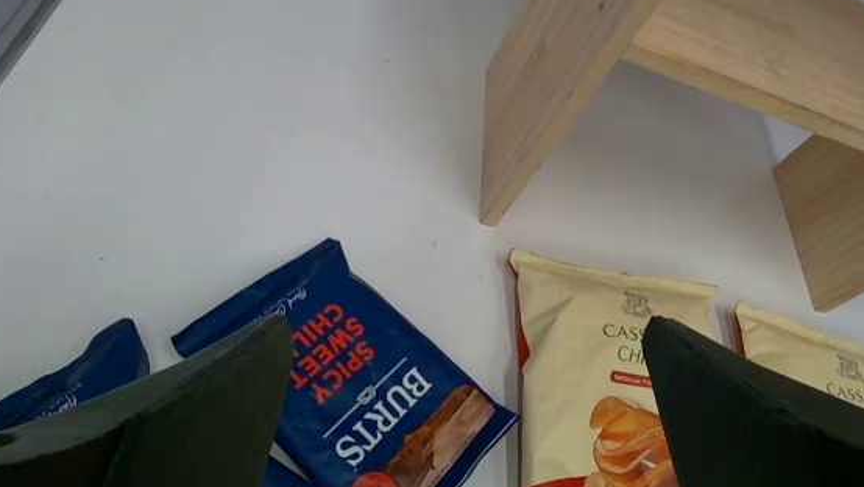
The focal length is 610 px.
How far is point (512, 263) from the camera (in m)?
0.499
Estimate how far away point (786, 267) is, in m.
0.663
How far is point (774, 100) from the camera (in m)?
0.405
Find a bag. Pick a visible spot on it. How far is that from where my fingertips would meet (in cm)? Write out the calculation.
Where the fingertips would meet: pixel (471, 334), depth ~ 14.9 cm
Bag: pixel (389, 428), depth ~ 39.0 cm
Ahead = object depth - fingertip depth = 39.0 - 14.9 = 24.1 cm
Right of the fingertips ~ -5.6 cm
Down from the fingertips ~ 9.2 cm
Total distance = sqrt(ahead**2 + right**2 + down**2) = sqrt(24.1**2 + (-5.6)**2 + 9.2**2) = 26.4 cm
